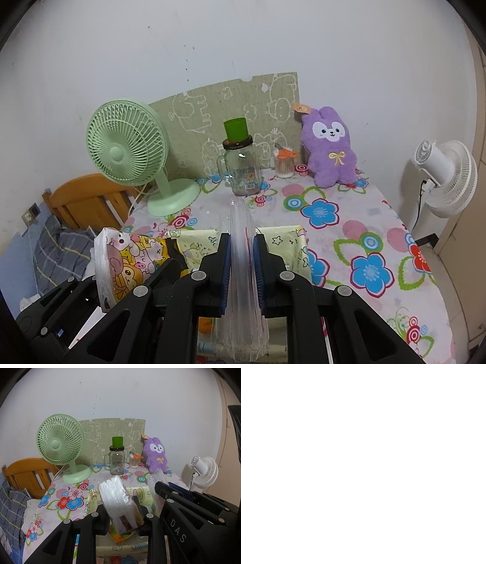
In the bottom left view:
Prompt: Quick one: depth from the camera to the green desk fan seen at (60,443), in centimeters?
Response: 26.8 cm from the camera.

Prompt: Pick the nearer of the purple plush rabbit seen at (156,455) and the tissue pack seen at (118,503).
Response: It looks like the tissue pack is nearer.

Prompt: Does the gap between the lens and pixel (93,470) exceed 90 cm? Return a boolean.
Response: False

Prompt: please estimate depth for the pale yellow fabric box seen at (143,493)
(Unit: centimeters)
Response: About 24.7 cm from the camera.

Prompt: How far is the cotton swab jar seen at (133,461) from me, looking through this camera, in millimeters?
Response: 523 mm or so.

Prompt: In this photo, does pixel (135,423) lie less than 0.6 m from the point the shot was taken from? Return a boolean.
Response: True

